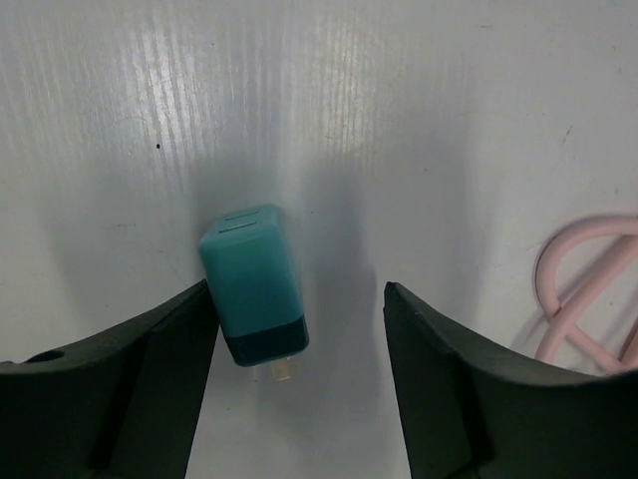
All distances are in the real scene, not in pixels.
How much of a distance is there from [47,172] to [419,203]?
141 millimetres

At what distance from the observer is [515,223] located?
16.7 cm

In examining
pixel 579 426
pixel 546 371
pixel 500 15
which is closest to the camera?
pixel 579 426

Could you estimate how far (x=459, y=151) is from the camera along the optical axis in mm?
155

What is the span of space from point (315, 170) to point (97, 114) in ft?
0.263

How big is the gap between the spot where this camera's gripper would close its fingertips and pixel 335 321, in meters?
0.031

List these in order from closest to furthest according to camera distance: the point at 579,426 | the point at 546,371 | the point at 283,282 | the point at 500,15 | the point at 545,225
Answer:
the point at 579,426, the point at 546,371, the point at 283,282, the point at 500,15, the point at 545,225

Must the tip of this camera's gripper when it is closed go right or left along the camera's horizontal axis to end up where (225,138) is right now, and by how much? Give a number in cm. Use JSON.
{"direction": "left", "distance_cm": 2.8}

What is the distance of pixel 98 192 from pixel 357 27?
0.367ft

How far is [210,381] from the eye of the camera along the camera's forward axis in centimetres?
17.3

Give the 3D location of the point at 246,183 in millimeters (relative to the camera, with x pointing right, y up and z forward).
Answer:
(-27, 23, 149)

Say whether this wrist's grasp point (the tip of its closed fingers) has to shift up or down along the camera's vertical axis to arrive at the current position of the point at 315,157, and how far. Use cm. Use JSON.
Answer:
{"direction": "up", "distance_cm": 5.0}

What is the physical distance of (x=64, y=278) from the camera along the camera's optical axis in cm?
15.2

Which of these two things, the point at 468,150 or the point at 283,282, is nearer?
the point at 283,282

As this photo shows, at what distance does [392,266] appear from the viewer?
16.7cm

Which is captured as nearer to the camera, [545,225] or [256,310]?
[256,310]

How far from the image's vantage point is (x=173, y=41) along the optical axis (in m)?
0.132

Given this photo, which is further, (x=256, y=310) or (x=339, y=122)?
(x=339, y=122)

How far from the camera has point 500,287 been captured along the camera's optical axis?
0.578 feet

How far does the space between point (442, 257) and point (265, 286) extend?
3.33 inches

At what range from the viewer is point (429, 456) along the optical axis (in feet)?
0.288

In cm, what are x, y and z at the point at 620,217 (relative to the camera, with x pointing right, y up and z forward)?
(13.2, 1.1, 16.8)

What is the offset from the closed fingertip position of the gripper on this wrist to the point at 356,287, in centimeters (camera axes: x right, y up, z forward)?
(2.3, -0.2, 1.8)

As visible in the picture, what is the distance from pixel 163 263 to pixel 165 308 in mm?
50

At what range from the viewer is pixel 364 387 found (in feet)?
0.603

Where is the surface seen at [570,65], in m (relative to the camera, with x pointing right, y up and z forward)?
(0.098, 0.069, 0.150)

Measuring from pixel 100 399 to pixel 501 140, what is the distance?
158mm
